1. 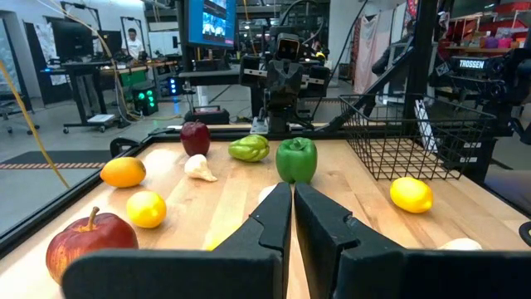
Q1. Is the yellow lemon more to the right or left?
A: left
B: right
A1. A

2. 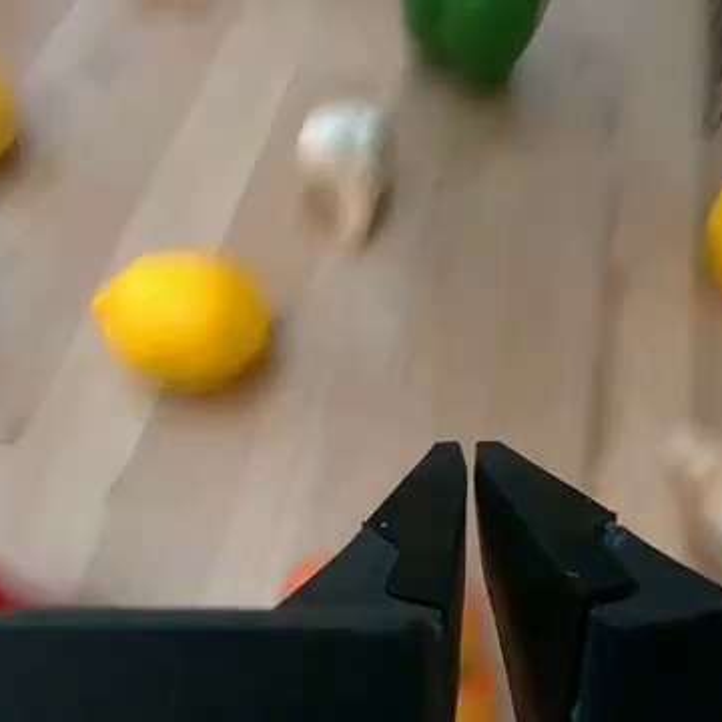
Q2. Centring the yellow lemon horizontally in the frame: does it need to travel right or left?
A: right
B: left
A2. A

